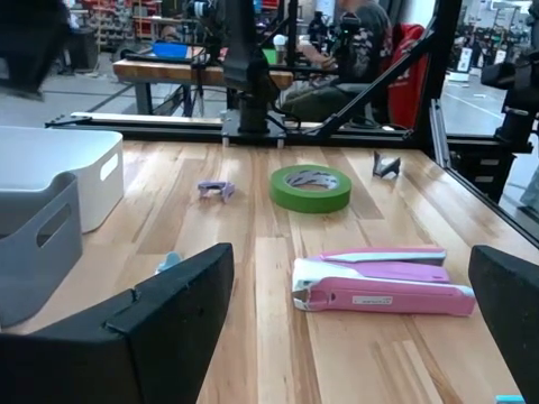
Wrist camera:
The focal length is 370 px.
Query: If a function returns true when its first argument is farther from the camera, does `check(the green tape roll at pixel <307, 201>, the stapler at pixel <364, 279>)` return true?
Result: Yes
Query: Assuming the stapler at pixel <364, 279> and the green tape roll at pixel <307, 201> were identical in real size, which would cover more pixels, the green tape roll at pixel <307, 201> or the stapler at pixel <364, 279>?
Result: The stapler
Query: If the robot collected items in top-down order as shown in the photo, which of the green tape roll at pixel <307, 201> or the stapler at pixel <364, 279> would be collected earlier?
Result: The green tape roll
